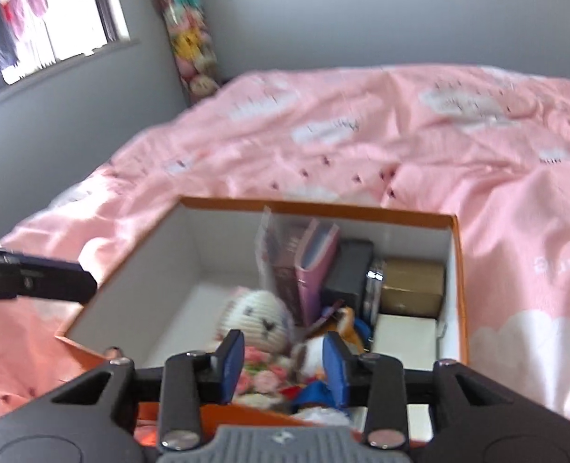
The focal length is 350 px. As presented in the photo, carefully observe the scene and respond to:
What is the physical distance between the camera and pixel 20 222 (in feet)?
4.179

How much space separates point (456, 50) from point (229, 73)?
1.501 m

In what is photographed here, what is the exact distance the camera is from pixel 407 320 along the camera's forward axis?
0.314 meters

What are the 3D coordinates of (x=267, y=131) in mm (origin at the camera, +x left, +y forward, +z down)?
(40, 788, -233)

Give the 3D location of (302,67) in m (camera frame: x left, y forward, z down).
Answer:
(-0.114, 2.078, -1.052)

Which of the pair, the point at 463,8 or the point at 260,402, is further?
the point at 463,8

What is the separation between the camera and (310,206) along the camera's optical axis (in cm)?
34.7

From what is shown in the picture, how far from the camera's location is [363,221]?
33.7cm

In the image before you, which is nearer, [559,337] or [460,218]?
[559,337]

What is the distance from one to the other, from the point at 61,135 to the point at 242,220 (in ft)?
5.185

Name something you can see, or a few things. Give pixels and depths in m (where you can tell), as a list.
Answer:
- orange fox plush (344,321): 0.272 m
- orange box (314,206): 0.345 m
- white crochet bunny (260,316): 0.279 m
- brown carton (412,288): 0.310 m
- window (10,12)

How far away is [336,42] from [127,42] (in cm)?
126.2

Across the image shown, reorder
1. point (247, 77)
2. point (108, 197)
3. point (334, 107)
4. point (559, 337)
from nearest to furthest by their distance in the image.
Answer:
point (559, 337)
point (108, 197)
point (334, 107)
point (247, 77)

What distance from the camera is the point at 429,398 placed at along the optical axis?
81mm

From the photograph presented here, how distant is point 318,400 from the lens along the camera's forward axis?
23.8cm

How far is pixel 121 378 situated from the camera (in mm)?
75

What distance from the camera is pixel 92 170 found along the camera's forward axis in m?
1.651

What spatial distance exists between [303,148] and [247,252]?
1.165ft
